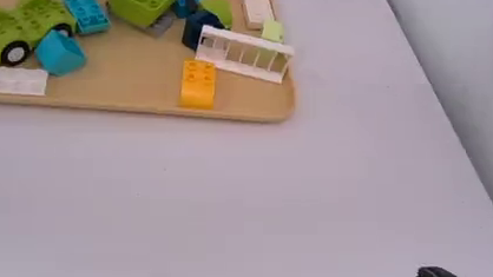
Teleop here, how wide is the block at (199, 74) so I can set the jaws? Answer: 33 mm
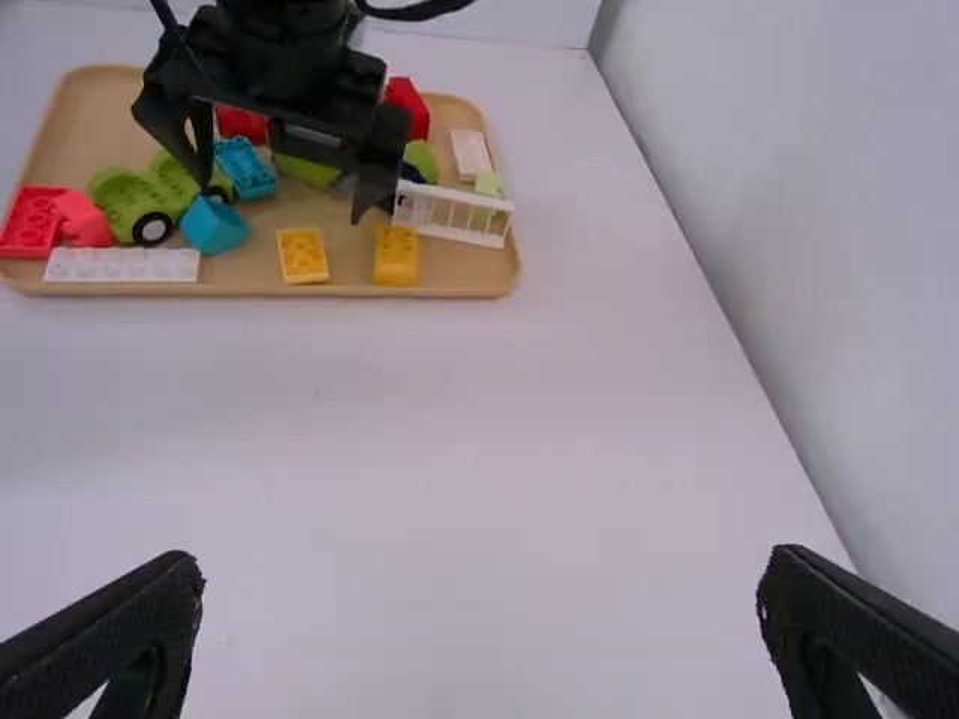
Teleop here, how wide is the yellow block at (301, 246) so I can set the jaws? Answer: 32 mm
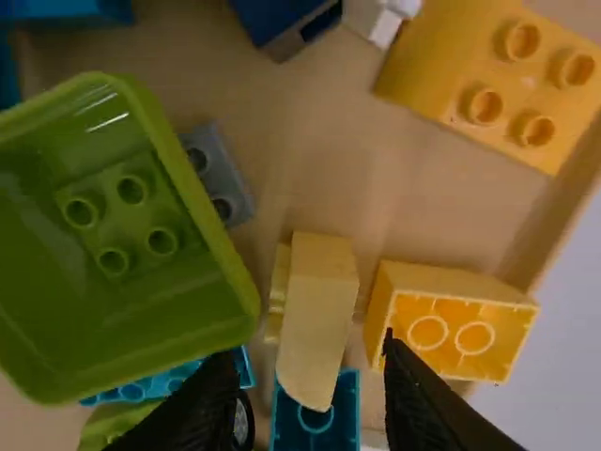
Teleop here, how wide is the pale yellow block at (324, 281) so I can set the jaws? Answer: 19 mm
